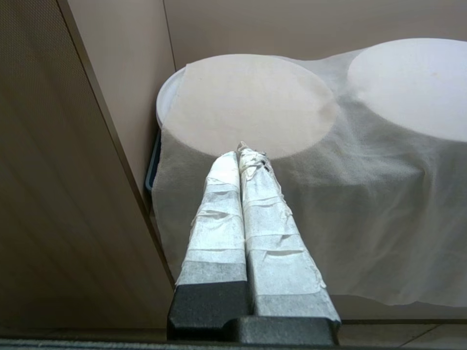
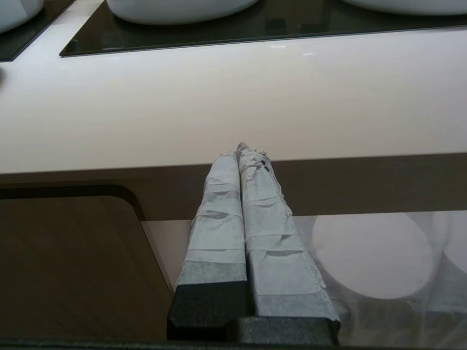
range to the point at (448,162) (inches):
12
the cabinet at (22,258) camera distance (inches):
16
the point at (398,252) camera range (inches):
26
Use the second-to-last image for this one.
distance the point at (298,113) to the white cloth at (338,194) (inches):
5
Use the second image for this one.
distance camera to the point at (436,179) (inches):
12
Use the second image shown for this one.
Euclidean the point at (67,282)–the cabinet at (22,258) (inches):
3
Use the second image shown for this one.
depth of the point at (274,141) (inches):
12
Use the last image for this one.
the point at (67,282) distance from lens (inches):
18
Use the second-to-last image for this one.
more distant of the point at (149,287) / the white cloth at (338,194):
point at (149,287)
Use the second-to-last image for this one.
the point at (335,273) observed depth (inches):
19
